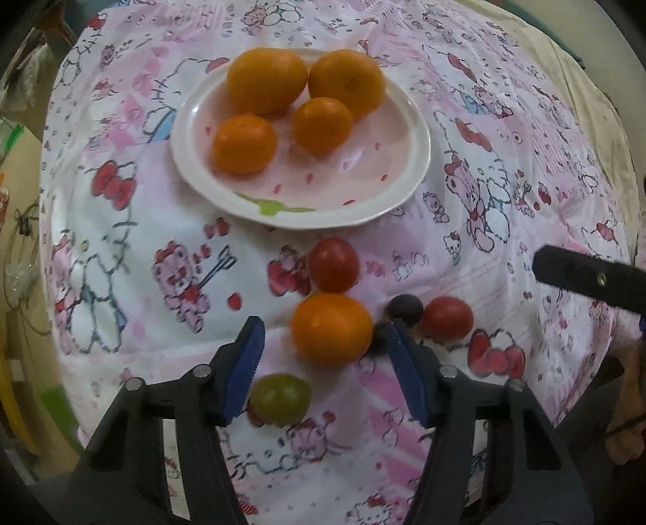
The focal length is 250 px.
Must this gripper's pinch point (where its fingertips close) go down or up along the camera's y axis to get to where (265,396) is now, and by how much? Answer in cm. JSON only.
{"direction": "down", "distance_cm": 3.5}

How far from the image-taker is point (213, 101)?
0.525 ft

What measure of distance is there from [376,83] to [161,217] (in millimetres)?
179

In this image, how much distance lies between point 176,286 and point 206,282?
19mm

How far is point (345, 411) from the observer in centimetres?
13.1

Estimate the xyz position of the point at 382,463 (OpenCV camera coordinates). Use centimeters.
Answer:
(3.7, 13.1, 11.6)

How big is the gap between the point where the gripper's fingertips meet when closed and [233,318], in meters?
0.053

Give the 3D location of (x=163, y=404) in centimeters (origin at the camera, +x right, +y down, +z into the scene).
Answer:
(-5.1, 4.6, 5.6)

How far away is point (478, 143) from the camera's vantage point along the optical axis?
0.199 m

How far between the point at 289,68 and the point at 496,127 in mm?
249

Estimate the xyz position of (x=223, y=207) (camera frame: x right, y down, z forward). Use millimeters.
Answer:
(-56, -29, 129)

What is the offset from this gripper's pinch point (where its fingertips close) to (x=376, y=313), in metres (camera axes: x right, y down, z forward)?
(0.033, 0.000, 0.023)

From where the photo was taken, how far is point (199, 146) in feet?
0.490

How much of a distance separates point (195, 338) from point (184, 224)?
0.223 feet

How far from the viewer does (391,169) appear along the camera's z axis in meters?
0.175

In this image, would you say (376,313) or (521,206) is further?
(521,206)

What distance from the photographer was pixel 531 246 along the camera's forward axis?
184 millimetres

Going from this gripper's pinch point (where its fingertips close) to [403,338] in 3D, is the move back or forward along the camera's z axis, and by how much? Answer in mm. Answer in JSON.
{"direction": "back", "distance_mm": 35}

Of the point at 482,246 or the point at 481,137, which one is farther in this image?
the point at 481,137

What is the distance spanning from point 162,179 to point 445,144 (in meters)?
0.227

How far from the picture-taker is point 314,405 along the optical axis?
130 mm

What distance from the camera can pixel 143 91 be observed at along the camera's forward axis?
14.2cm

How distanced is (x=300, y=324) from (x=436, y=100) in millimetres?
246

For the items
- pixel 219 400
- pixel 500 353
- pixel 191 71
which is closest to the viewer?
pixel 219 400

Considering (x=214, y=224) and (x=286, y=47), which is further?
(x=286, y=47)

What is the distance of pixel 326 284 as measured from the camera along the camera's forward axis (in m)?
0.139

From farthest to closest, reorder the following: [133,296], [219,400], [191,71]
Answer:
[191,71] > [133,296] > [219,400]
